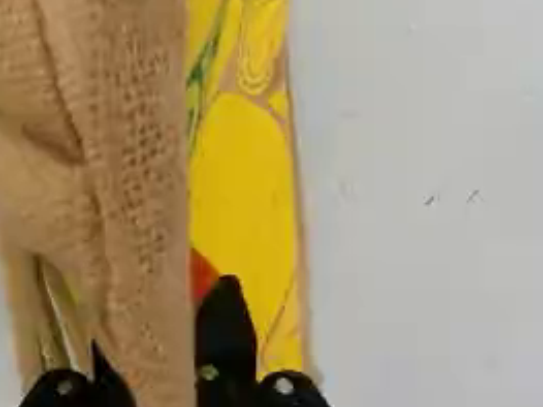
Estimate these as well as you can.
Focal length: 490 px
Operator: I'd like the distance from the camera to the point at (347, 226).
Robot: 18.2 inches.
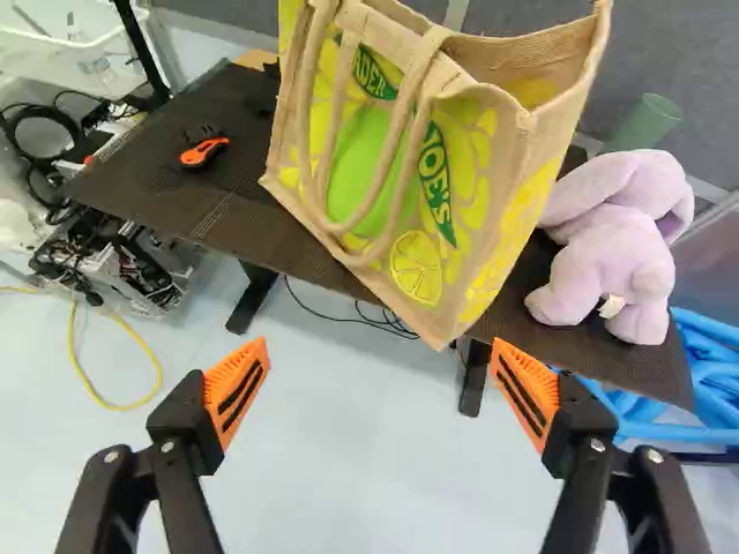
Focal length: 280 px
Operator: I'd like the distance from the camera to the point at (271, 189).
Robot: 18.6 inches.
